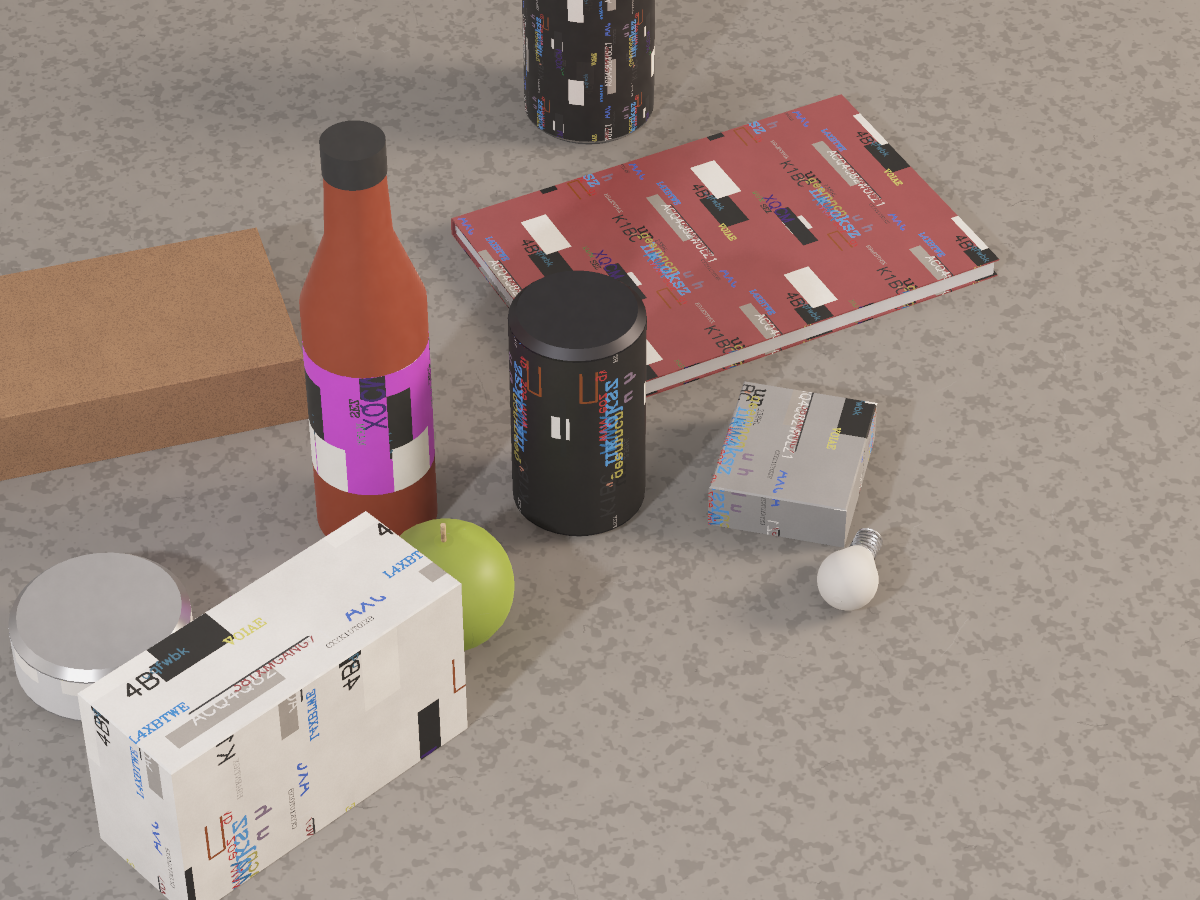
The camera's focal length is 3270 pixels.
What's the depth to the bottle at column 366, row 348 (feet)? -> 5.0 ft
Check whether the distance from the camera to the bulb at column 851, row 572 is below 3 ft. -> nope
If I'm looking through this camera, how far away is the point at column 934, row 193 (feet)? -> 5.9 ft
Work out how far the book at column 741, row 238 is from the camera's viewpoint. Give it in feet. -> 5.8 ft
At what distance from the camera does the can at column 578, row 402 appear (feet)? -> 5.1 ft
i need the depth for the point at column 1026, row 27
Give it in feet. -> 6.3 ft
